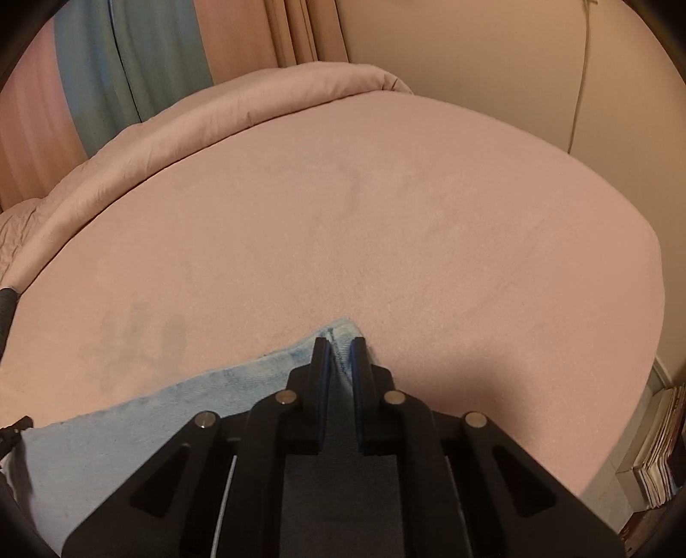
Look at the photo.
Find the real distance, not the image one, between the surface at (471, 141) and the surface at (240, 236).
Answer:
Approximately 28.1 centimetres
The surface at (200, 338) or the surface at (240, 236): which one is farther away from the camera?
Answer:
The surface at (240, 236)
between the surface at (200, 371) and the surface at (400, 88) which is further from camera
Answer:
The surface at (400, 88)
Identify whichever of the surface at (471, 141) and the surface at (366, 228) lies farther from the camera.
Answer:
The surface at (471, 141)
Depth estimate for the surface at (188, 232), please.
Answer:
Approximately 22.4 centimetres
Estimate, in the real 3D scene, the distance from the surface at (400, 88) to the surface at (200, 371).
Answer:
Approximately 72.6 centimetres
